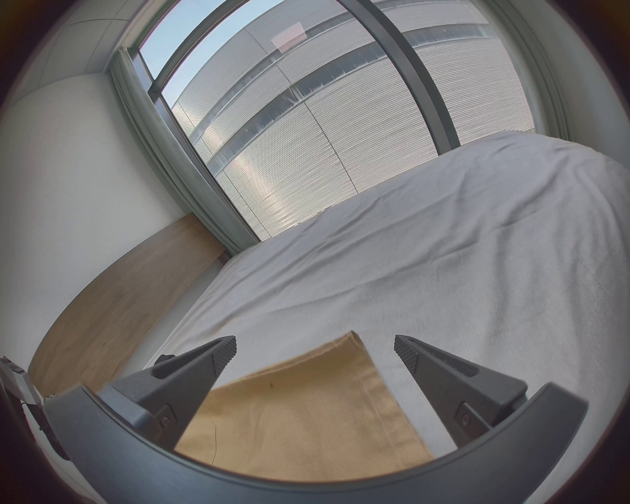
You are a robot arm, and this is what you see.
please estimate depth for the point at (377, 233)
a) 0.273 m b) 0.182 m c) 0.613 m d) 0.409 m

d

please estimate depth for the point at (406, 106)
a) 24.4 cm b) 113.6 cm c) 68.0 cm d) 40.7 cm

c

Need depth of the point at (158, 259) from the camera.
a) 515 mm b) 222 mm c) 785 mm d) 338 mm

c

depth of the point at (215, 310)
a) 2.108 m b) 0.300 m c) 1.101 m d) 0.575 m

d

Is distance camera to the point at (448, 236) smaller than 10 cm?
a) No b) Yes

a

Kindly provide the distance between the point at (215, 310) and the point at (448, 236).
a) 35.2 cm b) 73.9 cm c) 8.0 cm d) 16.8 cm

b

